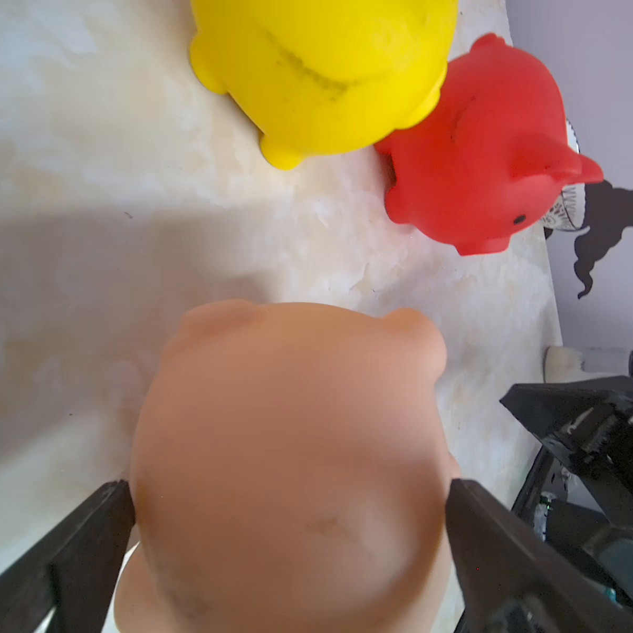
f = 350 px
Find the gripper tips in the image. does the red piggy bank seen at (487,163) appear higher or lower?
higher
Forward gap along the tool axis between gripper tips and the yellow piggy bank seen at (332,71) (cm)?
8.9 cm
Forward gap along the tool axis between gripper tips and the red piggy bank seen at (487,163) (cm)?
15.0 cm
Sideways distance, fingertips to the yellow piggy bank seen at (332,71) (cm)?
right: 1.7 cm
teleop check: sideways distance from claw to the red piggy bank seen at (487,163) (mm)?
right: 115 mm
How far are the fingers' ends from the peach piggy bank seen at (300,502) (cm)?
1.9 cm
